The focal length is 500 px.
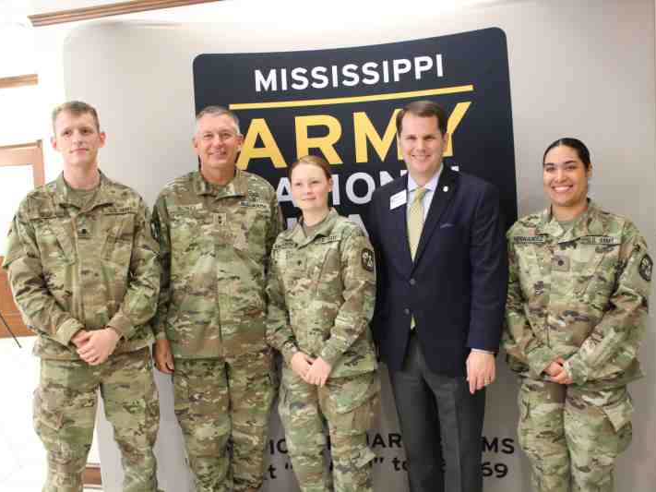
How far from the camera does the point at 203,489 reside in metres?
2.08

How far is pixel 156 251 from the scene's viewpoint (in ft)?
6.59

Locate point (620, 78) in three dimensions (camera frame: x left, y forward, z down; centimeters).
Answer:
(-122, 208, -70)

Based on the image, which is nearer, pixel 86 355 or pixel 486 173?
pixel 86 355

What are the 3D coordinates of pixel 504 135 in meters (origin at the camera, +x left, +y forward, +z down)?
(-0.77, 2.18, -0.48)

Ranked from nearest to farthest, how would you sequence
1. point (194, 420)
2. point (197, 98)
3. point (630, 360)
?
point (630, 360), point (194, 420), point (197, 98)

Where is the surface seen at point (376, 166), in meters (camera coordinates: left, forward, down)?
(-0.22, 2.30, -0.36)

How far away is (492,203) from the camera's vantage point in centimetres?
181

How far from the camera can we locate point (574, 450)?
1744 millimetres

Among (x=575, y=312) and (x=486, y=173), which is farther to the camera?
(x=486, y=173)

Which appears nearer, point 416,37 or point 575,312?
point 575,312

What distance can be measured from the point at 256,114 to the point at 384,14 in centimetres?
73

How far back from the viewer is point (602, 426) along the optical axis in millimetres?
1710

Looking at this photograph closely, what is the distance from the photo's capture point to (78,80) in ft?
8.02

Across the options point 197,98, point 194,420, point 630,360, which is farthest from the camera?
point 197,98

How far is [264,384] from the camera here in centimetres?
208

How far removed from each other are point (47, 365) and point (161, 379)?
0.66m

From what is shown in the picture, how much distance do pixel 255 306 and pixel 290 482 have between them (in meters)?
0.97

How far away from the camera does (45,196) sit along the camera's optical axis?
1.91 metres

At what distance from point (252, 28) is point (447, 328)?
1630 mm

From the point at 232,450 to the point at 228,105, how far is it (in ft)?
5.06

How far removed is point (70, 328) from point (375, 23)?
5.85ft

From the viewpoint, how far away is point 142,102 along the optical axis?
2.44 meters
